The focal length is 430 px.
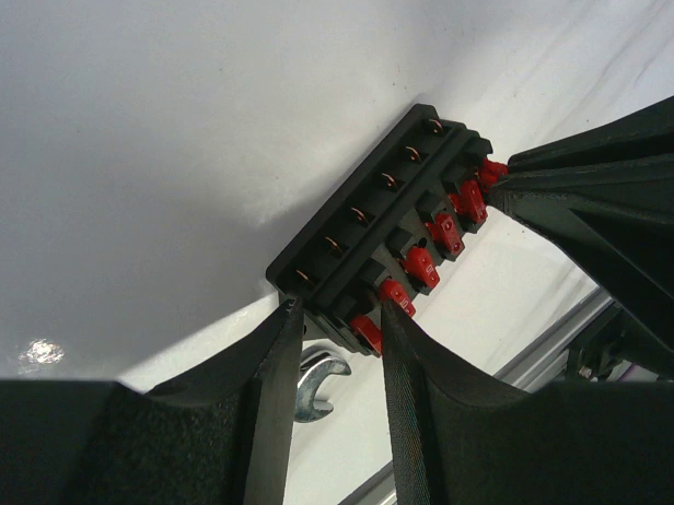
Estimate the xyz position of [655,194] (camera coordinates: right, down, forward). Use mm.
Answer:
(74, -14, 97)

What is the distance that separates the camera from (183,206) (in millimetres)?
128

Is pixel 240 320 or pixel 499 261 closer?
pixel 240 320

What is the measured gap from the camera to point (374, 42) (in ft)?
0.489

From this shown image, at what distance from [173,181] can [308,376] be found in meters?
0.096

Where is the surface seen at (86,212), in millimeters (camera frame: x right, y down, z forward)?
(-66, -11, 113)

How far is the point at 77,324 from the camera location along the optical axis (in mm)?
121

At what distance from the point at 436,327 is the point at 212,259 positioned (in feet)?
0.464

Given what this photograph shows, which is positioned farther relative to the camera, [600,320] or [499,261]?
[600,320]

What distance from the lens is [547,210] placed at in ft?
0.433

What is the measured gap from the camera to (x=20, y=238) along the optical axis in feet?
0.348

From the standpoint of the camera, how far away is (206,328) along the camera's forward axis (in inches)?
5.76

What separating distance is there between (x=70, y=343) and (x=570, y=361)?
39.2cm

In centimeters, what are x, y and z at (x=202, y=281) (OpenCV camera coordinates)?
(-4.4, 0.9, 13.9)

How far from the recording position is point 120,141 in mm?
112

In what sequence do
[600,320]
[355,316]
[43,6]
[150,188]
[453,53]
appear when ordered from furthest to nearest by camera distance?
[600,320], [453,53], [355,316], [150,188], [43,6]

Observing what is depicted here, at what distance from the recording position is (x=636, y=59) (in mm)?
277

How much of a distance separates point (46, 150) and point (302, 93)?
0.242 ft

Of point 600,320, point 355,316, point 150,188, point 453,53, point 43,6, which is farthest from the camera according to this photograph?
point 600,320

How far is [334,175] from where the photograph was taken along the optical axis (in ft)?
0.515

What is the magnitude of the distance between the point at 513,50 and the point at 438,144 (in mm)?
84

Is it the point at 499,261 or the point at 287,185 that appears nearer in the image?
the point at 287,185

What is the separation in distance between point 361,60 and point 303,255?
7.1 cm
